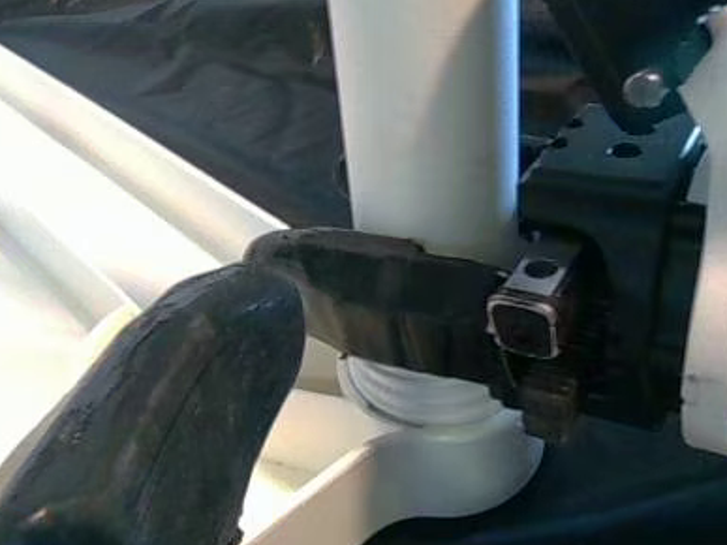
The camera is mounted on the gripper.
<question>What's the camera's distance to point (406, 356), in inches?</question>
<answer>5.8 inches</answer>
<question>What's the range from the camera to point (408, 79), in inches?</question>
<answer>5.2 inches</answer>
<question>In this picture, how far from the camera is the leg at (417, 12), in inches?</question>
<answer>4.9 inches</answer>
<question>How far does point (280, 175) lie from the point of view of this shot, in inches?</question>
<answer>12.3 inches</answer>
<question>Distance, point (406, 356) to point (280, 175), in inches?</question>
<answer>7.0 inches</answer>
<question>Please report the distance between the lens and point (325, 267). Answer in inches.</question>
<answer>6.0 inches</answer>
